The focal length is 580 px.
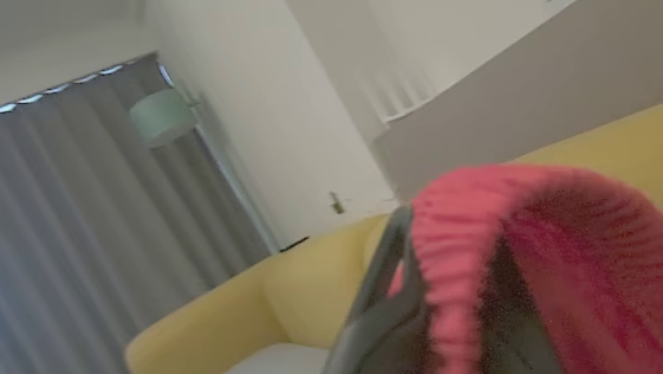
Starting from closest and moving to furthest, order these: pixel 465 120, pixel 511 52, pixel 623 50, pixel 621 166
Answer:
pixel 621 166 < pixel 623 50 < pixel 511 52 < pixel 465 120

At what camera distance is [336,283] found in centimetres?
177.6

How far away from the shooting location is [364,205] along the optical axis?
212.6 centimetres

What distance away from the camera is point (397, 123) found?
172.5cm

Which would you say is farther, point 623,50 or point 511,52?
point 511,52

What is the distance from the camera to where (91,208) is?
342.2 centimetres

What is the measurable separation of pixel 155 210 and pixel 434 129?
7.720 ft

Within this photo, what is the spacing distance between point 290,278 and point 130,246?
1513 mm

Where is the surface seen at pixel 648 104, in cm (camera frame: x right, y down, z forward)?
(55.1, -14.4, 93.1)

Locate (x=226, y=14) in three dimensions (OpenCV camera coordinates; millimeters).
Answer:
(-410, -688, 2412)

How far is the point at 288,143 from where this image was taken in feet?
8.124

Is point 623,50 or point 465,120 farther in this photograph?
point 465,120

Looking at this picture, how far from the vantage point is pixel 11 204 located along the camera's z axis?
331.4 cm

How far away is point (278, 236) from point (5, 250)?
4.462 feet

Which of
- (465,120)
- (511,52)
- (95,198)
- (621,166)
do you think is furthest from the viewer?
(95,198)

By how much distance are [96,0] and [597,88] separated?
3013mm

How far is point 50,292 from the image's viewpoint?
3277 mm

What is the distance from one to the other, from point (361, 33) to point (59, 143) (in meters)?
2.180

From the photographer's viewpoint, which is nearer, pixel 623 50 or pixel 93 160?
pixel 623 50

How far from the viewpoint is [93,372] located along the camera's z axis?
128.26 inches

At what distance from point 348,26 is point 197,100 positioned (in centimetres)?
165.5

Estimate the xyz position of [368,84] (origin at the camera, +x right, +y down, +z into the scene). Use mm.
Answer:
(122, -332, 1887)

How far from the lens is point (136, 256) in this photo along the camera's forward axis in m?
3.442
